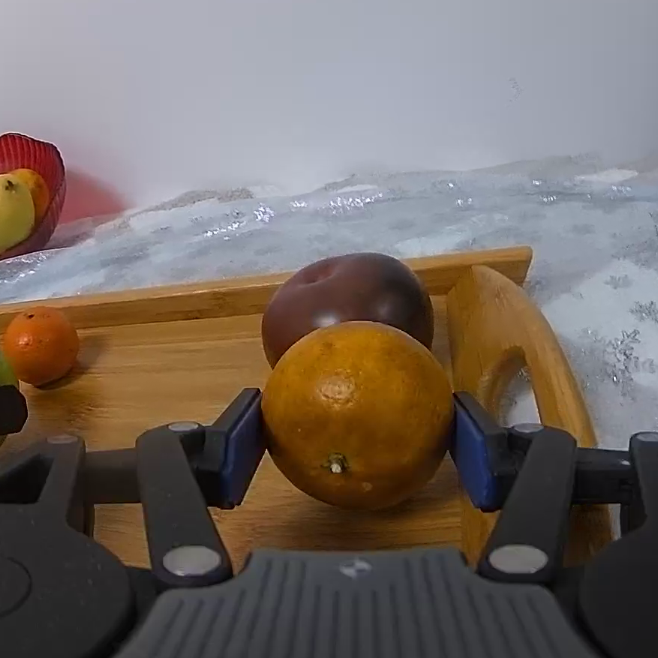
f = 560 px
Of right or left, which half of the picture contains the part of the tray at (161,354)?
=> left
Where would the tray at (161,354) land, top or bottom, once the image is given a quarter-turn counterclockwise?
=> bottom
